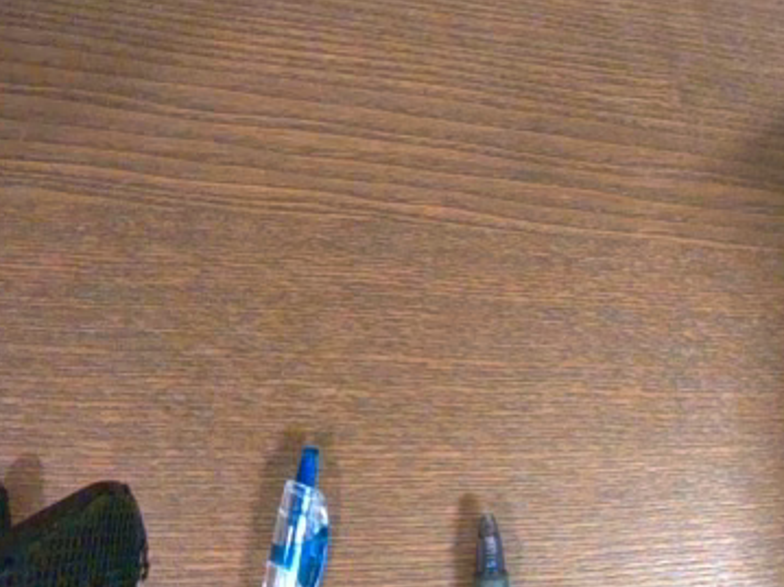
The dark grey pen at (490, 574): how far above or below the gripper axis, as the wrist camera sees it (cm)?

10.9 cm down

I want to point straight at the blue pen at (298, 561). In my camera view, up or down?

down

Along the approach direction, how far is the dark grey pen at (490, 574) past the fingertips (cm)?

8.3 cm

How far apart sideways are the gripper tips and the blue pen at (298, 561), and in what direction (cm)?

5.7 cm to the left

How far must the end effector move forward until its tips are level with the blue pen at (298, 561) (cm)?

7.5 cm

